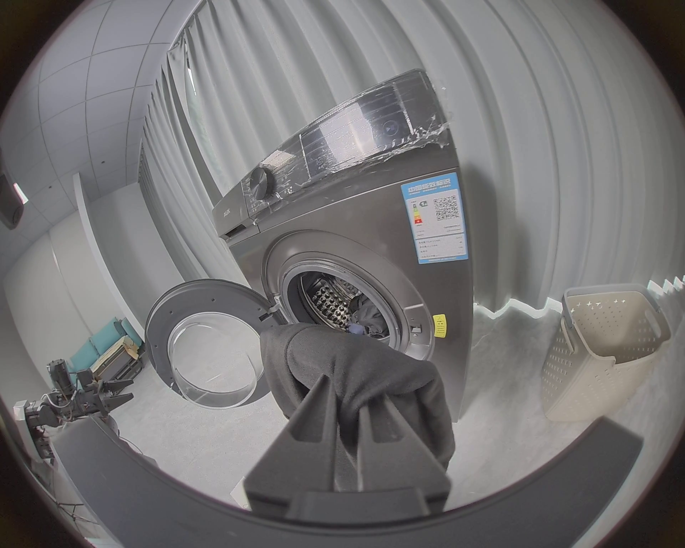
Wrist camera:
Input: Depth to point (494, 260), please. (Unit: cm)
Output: 65.3 cm
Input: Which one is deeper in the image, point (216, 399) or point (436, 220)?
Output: point (216, 399)
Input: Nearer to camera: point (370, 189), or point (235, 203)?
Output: point (370, 189)
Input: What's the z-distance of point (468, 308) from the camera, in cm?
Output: 24.6 cm
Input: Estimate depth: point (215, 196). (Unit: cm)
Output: 121.9 cm
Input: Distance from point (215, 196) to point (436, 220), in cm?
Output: 160.7 cm
